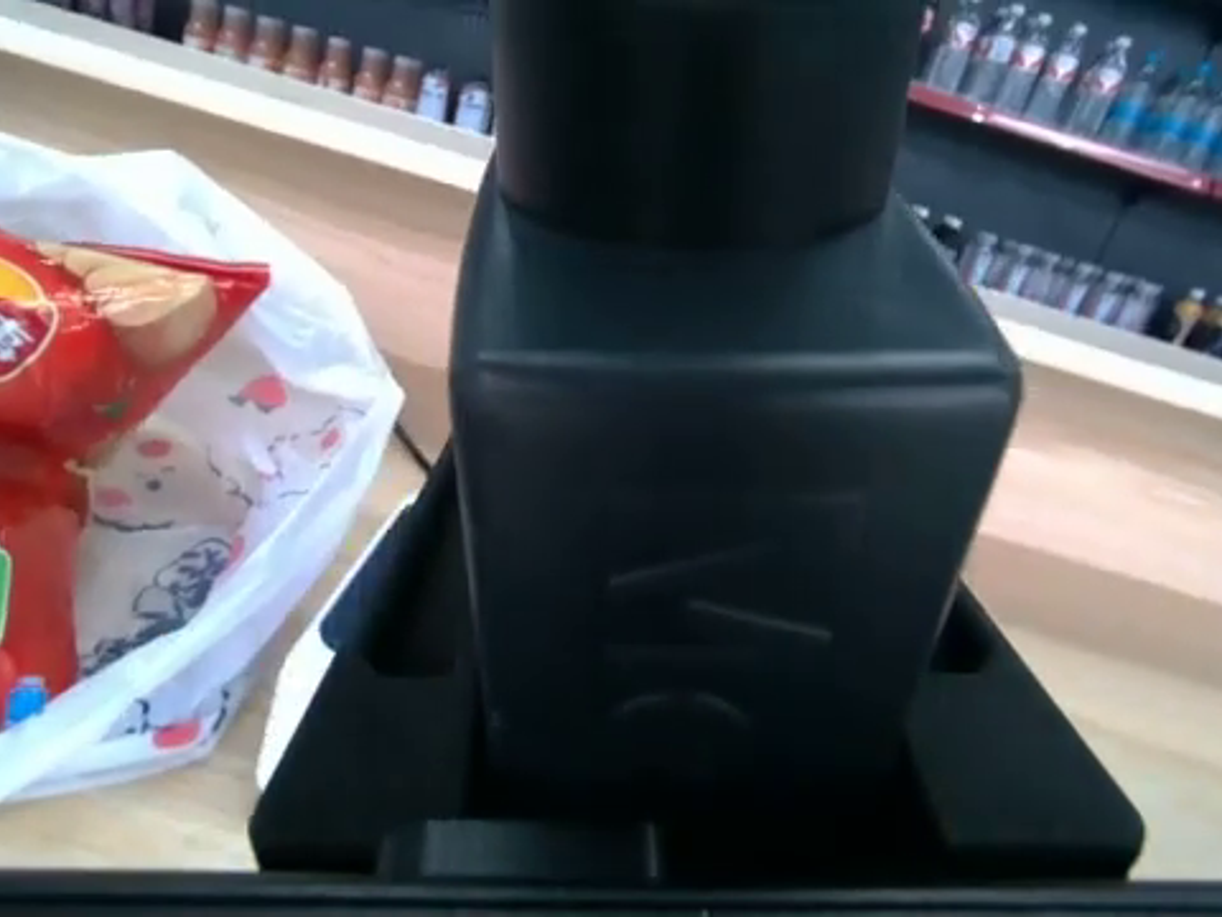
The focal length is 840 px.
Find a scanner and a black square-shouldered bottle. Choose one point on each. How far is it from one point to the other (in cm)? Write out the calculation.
Scanner: at (683, 704), depth ≈ 6.7 cm
Black square-shouldered bottle: at (734, 373), depth ≈ 5.1 cm
Gap across the image ≈ 2.5 cm
Depth gap = 6.7 − 5.1 = 1.6 cm
Straight-line distance = √(gap across the image² + depth gap²) = √(2.5² + 1.6²) = 3.0 cm
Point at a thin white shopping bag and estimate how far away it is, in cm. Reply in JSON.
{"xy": [230, 487], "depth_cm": 40.3}
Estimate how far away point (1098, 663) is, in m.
0.49
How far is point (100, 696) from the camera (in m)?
0.24
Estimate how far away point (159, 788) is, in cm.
27.1
